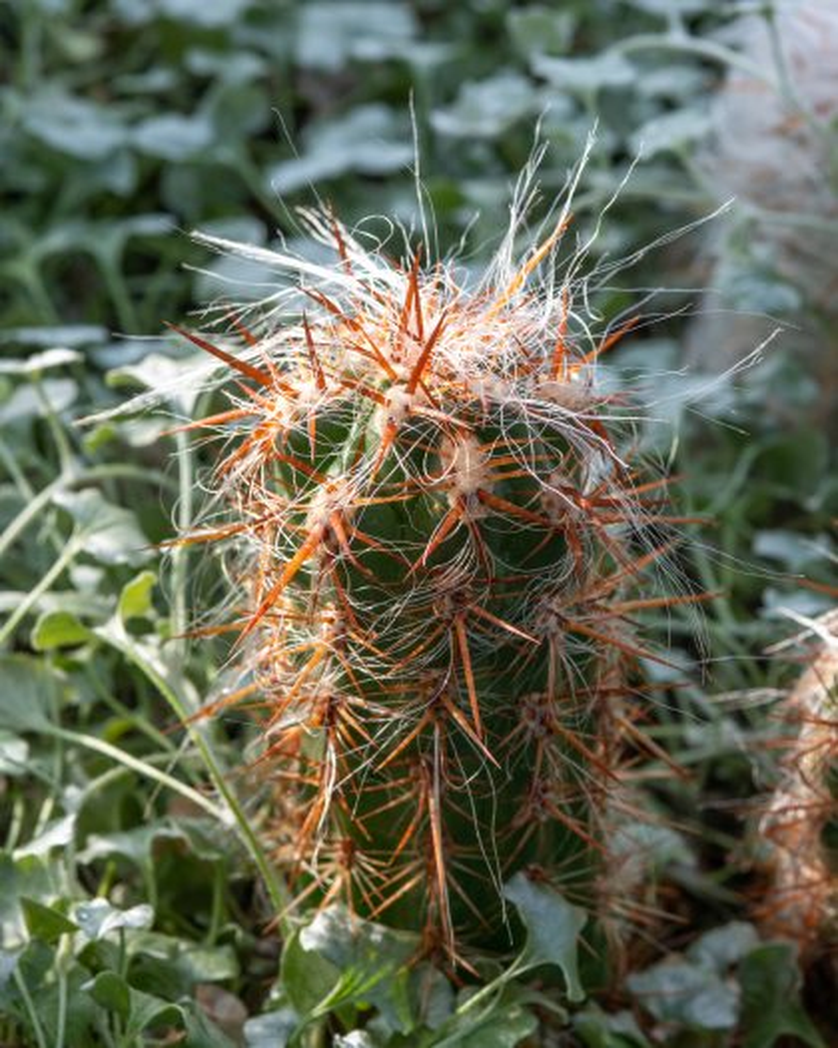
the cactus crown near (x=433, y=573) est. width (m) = 0.077
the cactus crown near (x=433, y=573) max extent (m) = 0.128
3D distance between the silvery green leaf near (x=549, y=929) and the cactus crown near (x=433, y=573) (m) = 0.075
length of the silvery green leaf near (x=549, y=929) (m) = 0.026
